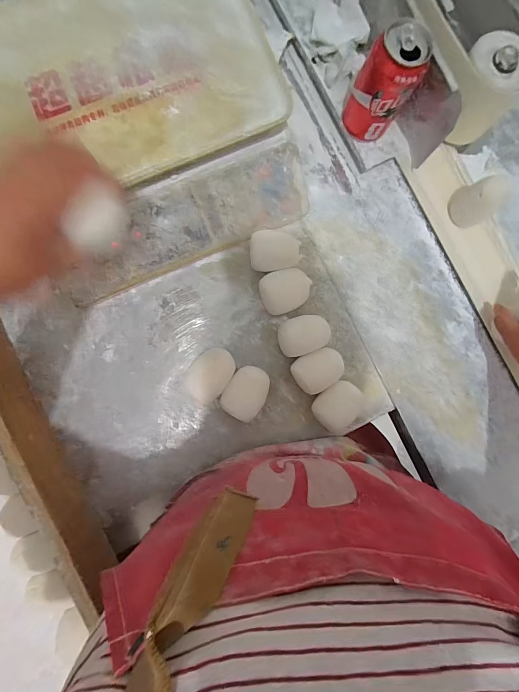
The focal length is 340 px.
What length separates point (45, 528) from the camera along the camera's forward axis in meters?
0.370

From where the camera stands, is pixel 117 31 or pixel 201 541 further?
pixel 117 31

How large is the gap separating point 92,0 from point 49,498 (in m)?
0.554

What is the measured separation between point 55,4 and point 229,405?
0.481 m

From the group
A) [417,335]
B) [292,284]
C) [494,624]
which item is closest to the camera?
[494,624]

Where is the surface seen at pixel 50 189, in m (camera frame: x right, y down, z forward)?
(-0.146, -0.110, 0.237)

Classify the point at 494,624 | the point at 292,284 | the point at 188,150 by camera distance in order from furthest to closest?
the point at 292,284 → the point at 188,150 → the point at 494,624

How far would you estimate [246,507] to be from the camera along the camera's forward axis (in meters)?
0.258

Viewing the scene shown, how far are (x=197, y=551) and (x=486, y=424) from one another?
43.1 cm

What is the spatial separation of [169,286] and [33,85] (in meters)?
0.247

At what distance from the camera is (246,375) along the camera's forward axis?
42.4 centimetres

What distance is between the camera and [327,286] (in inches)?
18.31

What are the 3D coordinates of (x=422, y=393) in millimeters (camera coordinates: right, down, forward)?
(223, 66, 465)

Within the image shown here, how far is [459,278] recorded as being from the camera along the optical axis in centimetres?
47.4

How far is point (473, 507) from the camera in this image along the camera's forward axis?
0.454m

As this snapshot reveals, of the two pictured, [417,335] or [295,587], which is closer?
[295,587]

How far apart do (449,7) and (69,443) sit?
68.7 cm

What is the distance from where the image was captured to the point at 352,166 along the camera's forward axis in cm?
47.7

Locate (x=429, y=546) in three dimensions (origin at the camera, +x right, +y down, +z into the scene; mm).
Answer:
(117, 139, 235)

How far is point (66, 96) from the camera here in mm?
363

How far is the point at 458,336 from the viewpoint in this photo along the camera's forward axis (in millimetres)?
472

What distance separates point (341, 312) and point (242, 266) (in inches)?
5.86

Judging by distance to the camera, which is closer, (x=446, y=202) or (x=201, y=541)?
(x=201, y=541)
